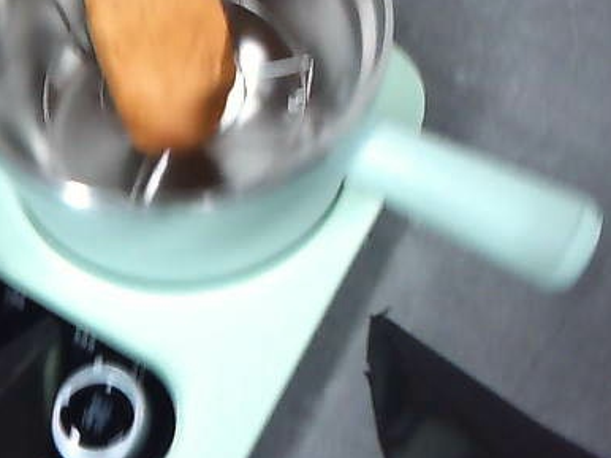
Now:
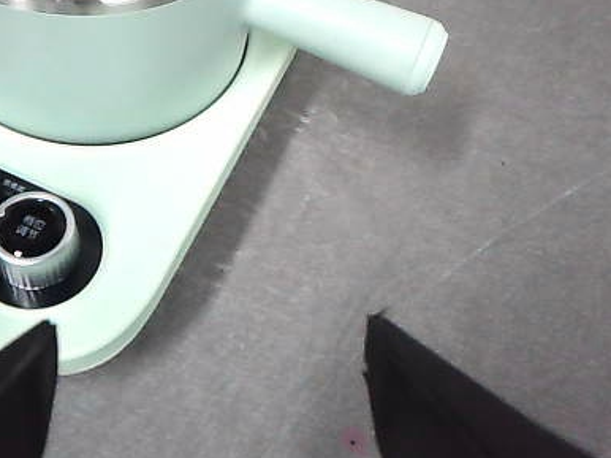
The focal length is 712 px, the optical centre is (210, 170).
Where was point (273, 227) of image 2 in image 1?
hidden
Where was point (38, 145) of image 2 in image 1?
[114, 291]
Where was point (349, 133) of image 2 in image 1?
hidden
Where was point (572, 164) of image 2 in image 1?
out of view
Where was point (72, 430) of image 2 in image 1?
out of view
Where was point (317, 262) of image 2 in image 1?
hidden
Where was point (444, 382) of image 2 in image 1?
on the gripper
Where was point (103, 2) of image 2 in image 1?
[179, 201]
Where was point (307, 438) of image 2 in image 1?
out of view
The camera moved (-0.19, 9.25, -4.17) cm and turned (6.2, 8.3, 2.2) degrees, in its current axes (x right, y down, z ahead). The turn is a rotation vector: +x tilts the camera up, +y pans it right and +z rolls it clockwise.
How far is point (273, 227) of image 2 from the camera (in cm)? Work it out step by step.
Same point in image 1: hidden, so can't triangulate
Depth by eye ≈ 37.0 cm
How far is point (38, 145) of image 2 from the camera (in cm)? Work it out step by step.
Same point in image 1: (114, 291)
Lens distortion: small
Without the rotation = (114, 291) rotated by (-6.2, -8.3, -2.2) degrees = (9, 383)
Disparity in y = 383 − 145 = 238 px
Pixels from centre = 383 − 170 = 213 px
Depth = (focal length × move down − pixels from centre × move ahead) ÷ disparity = (712 × 9.25 − 213 × (-4.17)) ÷ 238 = (6586 − (-888.21)) ÷ 238 = 7474.21 ÷ 238 = 31.4 cm
